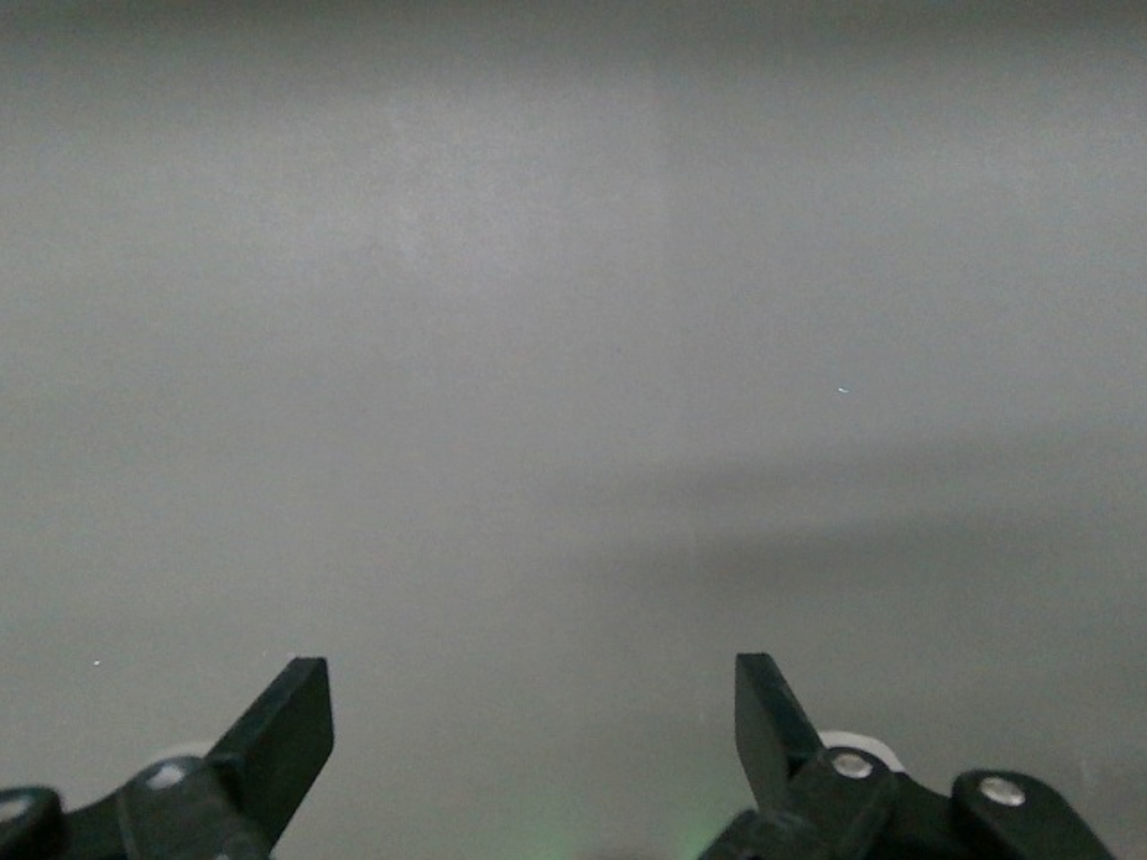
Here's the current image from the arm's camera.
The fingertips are forty-four centimetres off the table.
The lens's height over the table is fifty-nine centimetres.
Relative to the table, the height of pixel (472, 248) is zero centimetres.
